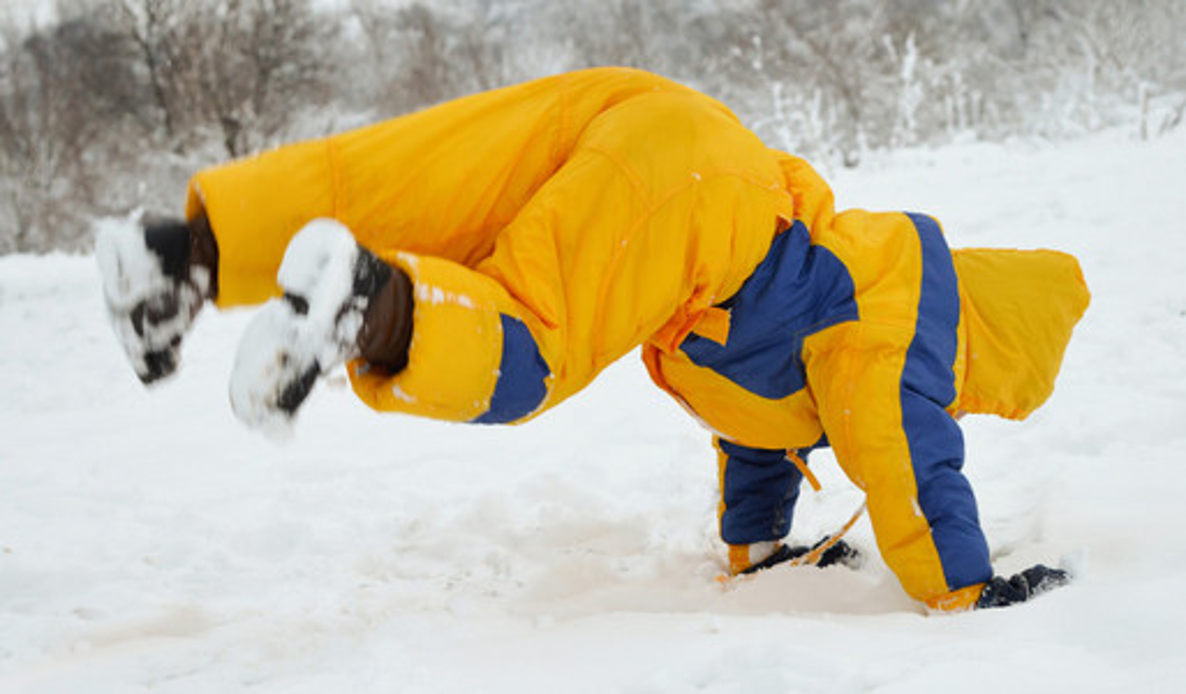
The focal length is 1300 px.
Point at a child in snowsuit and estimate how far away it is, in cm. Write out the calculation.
Position in the image: (604, 278)
Edge pixels: (112, 230), (1048, 389)
Size in the image = sqrt((1048 - 112)**2 + (389 - 230)**2) = 949 px
Real size ~ 117.3 cm
Depth = focal length * real size / size in the image = 1300 * 117.3 / 949 = 160.7 cm
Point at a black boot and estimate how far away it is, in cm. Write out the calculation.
Position in the image: (156, 285)
Edge pixels: (149, 382), (160, 220)
Size in the image = sqrt((160 - 149)**2 + (382 - 220)**2) = 162 px
Real size ~ 18.2 cm
Depth = focal length * real size / size in the image = 1300 * 18.2 / 162 = 146.0 cm
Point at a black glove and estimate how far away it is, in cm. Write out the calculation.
Position in the image: (798, 551)
Edge pixels: (743, 572), (856, 551)
Size in the image = sqrt((856 - 743)**2 + (572 - 551)**2) = 115 px
Real size ~ 17.7 cm
Depth = focal length * real size / size in the image = 1300 * 17.7 / 115 = 200.1 cm
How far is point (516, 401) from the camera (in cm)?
143.6
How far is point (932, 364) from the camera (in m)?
1.703
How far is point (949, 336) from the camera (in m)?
1.736
